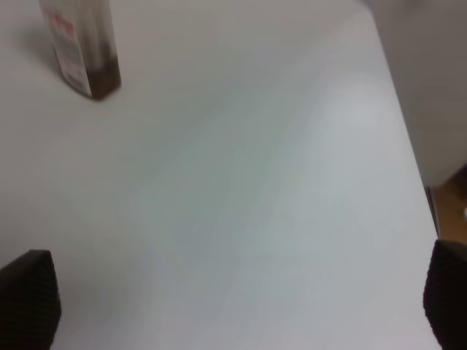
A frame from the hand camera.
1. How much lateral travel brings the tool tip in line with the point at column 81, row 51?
About 143 millimeters left, I think.
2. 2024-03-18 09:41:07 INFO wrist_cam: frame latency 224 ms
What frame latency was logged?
224 ms
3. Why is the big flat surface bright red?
It isn't red; the flat surface is a pale white-grey.
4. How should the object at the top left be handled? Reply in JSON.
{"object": "brownish object at the top left", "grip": "close the fingers gently around its sides", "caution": "avoid squeezing hard, as its contents are unknown"}
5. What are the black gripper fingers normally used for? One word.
Grasping
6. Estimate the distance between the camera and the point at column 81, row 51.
Depth: 410 millimeters.
